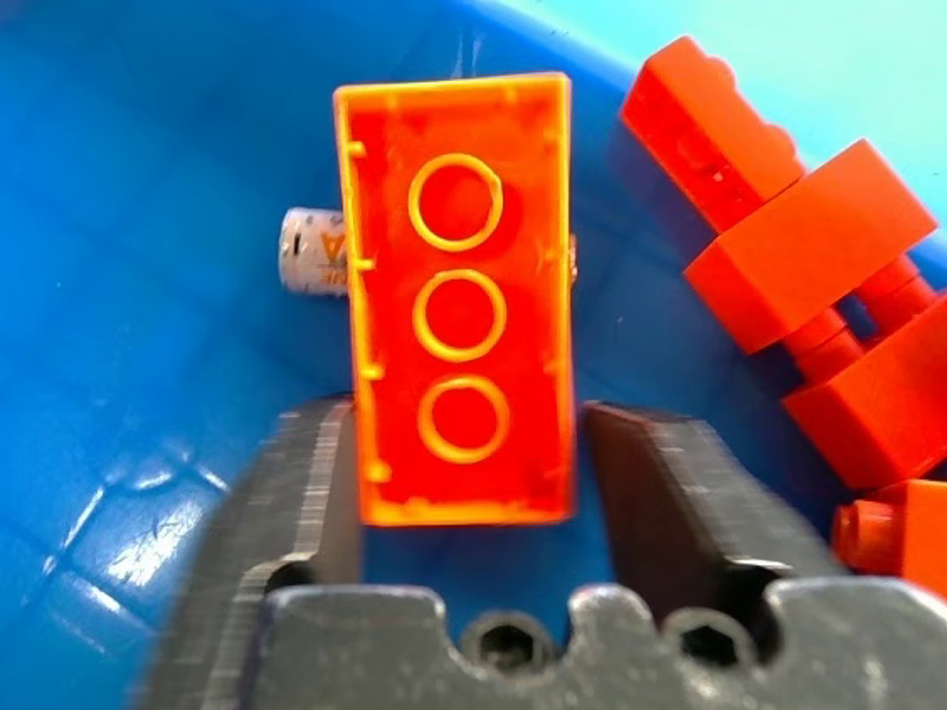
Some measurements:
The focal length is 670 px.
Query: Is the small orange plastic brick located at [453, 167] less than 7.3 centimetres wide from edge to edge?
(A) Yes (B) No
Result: A
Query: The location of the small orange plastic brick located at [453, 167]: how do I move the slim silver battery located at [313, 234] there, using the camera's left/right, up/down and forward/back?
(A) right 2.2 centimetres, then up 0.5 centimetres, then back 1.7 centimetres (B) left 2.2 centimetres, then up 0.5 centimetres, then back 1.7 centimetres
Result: A
